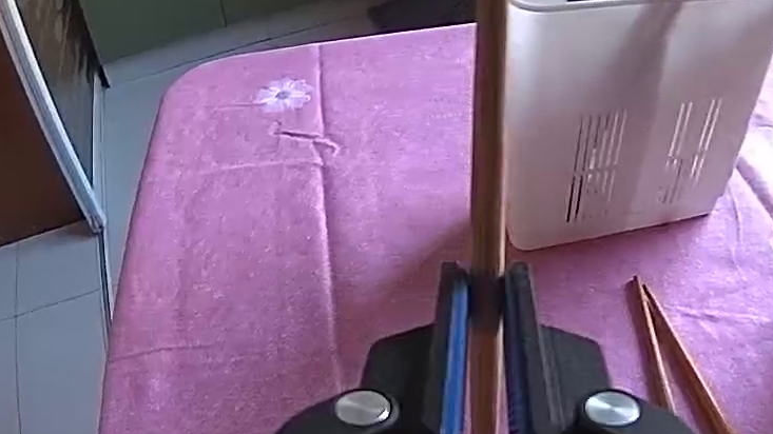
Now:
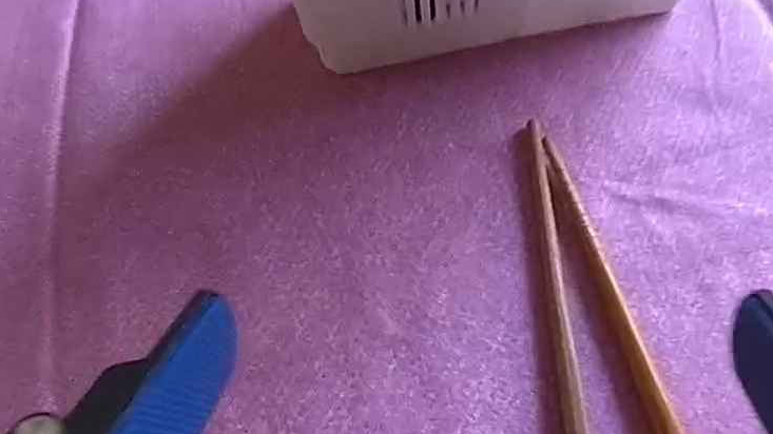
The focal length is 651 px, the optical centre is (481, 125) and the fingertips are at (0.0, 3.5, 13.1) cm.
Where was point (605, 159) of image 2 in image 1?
[677, 296]
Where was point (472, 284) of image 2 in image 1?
[611, 359]
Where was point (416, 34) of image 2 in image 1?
[571, 228]
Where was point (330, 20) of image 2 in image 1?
[526, 220]
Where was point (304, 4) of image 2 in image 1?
[516, 210]
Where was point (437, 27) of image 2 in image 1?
[583, 225]
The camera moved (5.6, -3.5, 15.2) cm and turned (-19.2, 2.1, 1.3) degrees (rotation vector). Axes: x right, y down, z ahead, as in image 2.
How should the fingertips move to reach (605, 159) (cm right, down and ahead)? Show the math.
Same point in image 1: (677, 296)
Lens distortion: too large to triangulate
Depth by eye ≈ 19.7 cm
Right of the camera = (x - centre x) × depth / focal length = (605 - 481) × 19.7 / 651 = 3.8 cm
Down from the camera = (y - centre y) × depth / focal length = (159 - 125) × 19.7 / 651 = 1.0 cm
From the fingertips = (right, down, depth) - fingertips = (3.8, 1.0, 19.7) - (0.0, 3.5, 13.1) = (3.8, -2.5, 6.6) cm
Would the fingertips close on that exact spot? no
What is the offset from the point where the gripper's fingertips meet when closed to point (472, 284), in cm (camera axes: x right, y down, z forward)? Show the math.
Same point in image 1: (611, 359)
Lens distortion: too large to triangulate
Depth by eye ≈ 17.6 cm
Right of the camera = (x - centre x) × depth / focal length = (472 - 481) × 17.6 / 651 = -0.2 cm
Down from the camera = (y - centre y) × depth / focal length = (284 - 125) × 17.6 / 651 = 4.3 cm
From the fingertips = (right, down, depth) - fingertips = (-0.2, 4.3, 17.6) - (0.0, 3.5, 13.1) = (-0.2, 0.8, 4.5) cm
Would the fingertips close on that exact spot? no
